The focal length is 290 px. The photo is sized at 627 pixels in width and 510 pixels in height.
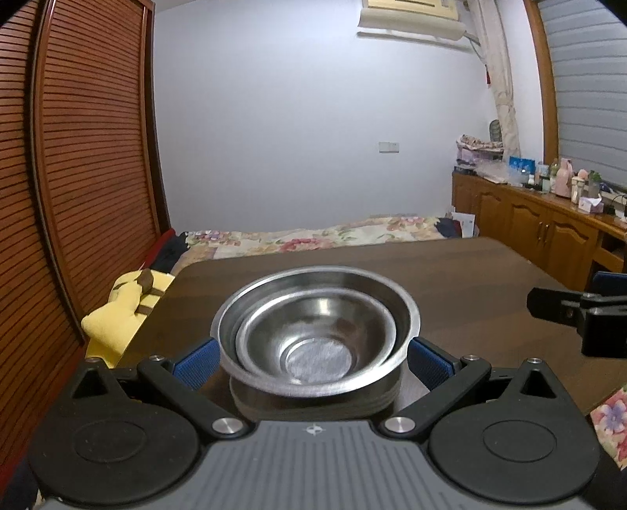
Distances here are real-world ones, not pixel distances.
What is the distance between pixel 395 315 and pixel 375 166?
2.202 m

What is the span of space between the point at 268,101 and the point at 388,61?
40.21 inches

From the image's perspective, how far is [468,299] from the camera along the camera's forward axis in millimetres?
378

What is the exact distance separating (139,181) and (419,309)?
50.03 inches

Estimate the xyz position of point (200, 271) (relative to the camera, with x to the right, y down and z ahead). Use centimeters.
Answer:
(-22.1, -0.3, 53.5)

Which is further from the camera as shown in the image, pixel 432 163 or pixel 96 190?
pixel 432 163

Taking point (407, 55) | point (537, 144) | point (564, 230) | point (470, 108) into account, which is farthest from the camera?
point (470, 108)

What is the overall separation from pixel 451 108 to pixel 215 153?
1.994 m

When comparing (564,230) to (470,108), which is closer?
(564,230)

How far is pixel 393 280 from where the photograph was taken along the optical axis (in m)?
0.450

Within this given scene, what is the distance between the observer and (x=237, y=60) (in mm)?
1765

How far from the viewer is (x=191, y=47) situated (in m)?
1.663

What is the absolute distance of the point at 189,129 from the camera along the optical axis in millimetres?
1964

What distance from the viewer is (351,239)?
1.431 meters

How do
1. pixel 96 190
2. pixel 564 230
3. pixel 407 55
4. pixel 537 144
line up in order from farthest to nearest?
pixel 407 55 > pixel 537 144 > pixel 564 230 > pixel 96 190

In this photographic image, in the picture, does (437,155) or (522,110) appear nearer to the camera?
(522,110)

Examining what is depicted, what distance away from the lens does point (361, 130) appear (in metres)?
2.085

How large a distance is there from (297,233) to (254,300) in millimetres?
1315

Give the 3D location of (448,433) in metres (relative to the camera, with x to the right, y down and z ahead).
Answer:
(0.030, 0.036, 0.054)

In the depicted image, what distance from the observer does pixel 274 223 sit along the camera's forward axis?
235.0cm

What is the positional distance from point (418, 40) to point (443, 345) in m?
2.591

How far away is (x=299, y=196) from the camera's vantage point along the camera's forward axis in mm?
2277

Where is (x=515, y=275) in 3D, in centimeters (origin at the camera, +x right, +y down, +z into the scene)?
(35.2, 0.5, 42.6)
